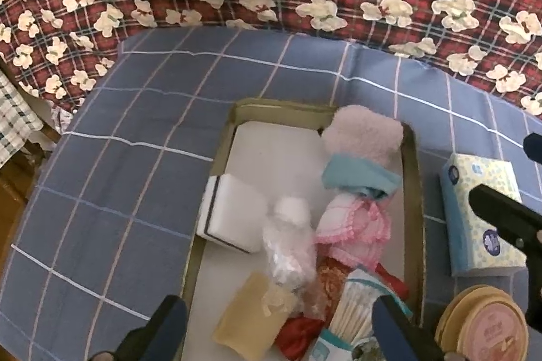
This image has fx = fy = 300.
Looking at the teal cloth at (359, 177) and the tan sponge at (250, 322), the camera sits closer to the tan sponge.
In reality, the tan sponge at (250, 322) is 4.2cm wide.
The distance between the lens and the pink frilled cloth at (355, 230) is 22.4cm.
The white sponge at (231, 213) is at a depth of 24.1cm.
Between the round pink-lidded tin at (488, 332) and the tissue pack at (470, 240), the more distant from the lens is the tissue pack.
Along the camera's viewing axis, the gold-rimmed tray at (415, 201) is 26.7cm out.
